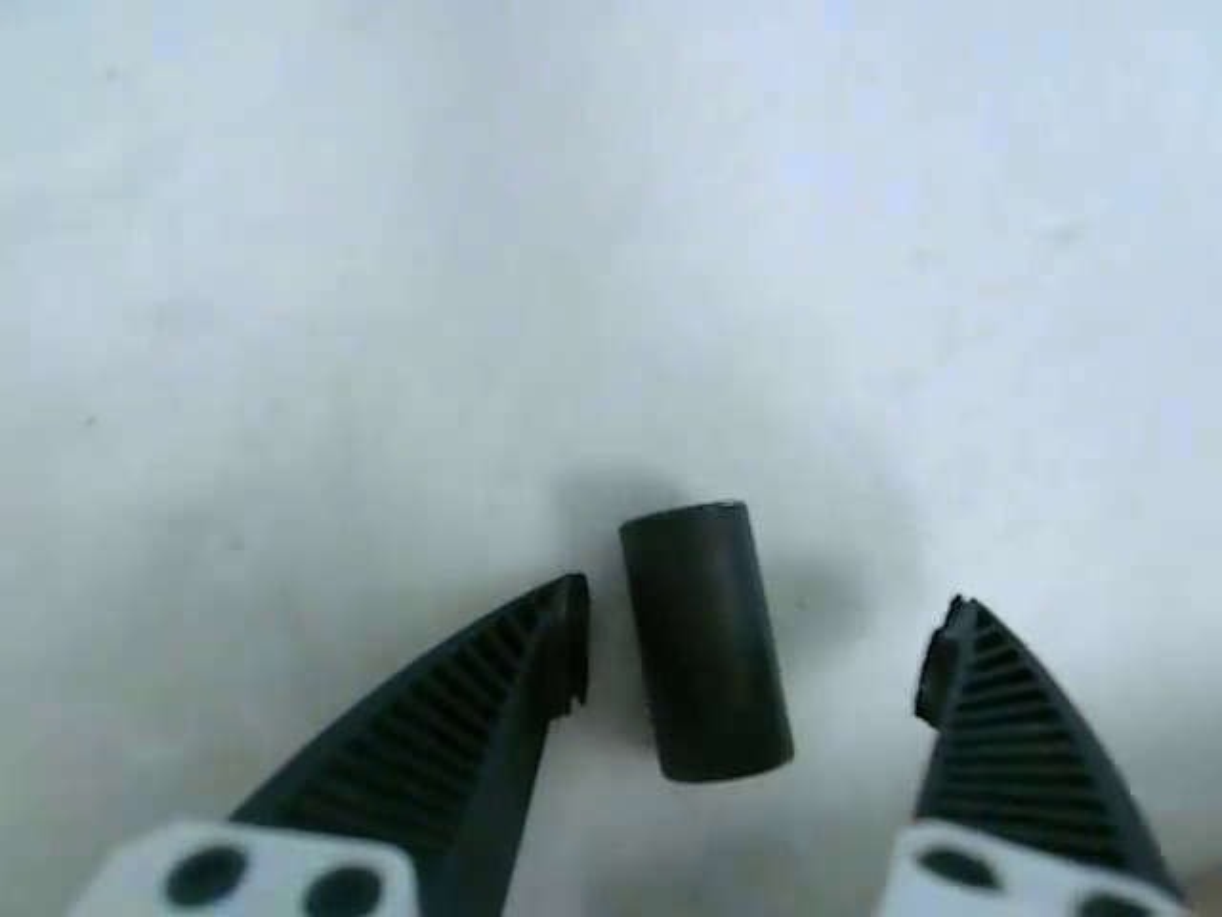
Operator: How about the black sleeve, does it exceed 1 centimetre across?
Robot: yes
Operator: How much does the black sleeve measure along its longest side? No need to be exact. Reply in plain English.
Robot: Roughly 4 centimetres at its longest.
Operator: Report the depth value at the black sleeve. No need to be exact. Reply in plain English.
Robot: Close to 13 centimetres.
